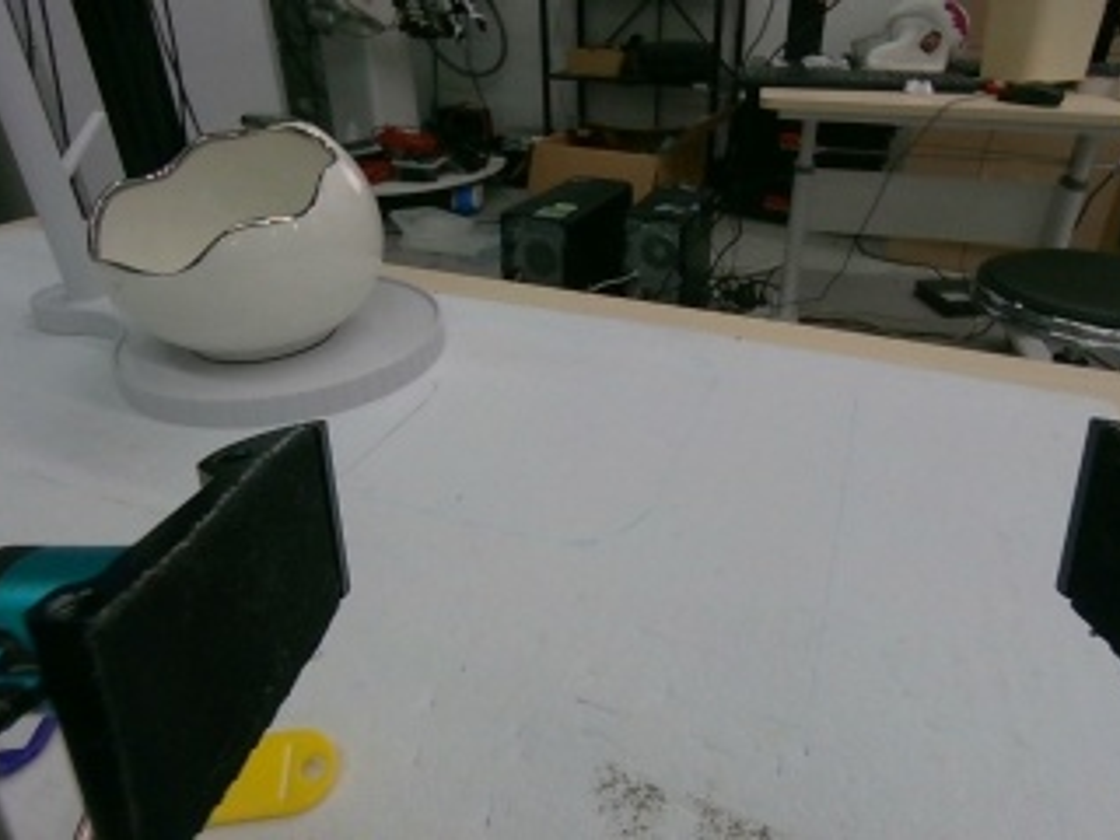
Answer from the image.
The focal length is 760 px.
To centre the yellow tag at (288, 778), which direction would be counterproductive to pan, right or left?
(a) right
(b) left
a
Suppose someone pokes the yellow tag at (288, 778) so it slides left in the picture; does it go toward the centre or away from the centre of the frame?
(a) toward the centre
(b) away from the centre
b
